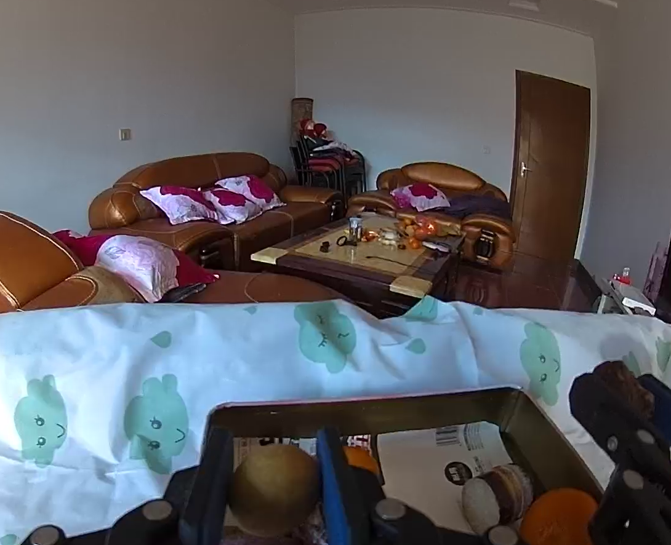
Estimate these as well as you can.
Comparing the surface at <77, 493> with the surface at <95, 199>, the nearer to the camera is the surface at <77, 493>.
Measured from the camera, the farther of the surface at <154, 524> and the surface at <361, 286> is the surface at <361, 286>.
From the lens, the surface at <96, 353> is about 21.5 cm away.
